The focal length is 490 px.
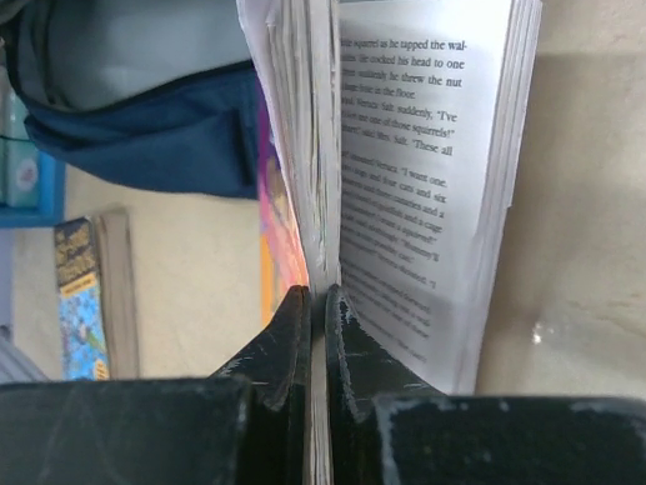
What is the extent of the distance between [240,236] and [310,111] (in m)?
0.19

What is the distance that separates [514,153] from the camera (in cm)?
15.3

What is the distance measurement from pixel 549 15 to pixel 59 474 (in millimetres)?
213

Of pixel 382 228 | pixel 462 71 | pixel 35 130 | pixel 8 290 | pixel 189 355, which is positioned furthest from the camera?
pixel 8 290

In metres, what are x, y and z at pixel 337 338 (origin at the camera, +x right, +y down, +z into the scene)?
(0.003, 0.019, 0.100)

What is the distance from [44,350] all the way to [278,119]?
0.57m

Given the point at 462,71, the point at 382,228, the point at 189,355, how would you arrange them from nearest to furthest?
the point at 462,71 → the point at 382,228 → the point at 189,355

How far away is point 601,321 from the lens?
0.18 m

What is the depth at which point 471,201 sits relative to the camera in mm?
154

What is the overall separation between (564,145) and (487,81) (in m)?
0.06

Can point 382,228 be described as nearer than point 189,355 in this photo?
Yes

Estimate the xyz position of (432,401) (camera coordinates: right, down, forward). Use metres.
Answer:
(0.007, 0.011, 0.033)

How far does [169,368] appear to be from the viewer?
38.7 centimetres

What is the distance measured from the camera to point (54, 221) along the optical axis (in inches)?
19.92

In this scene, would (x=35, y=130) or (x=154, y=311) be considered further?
(x=154, y=311)

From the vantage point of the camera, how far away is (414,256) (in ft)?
0.57

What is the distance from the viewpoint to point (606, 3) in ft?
0.57

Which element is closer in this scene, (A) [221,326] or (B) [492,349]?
(B) [492,349]

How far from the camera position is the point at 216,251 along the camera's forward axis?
337 millimetres

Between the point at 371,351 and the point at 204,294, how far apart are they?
27.4cm

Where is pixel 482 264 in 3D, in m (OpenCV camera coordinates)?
(0.052, 0.007, 0.160)

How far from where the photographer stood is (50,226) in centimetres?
50.8

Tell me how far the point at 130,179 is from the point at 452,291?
0.21m
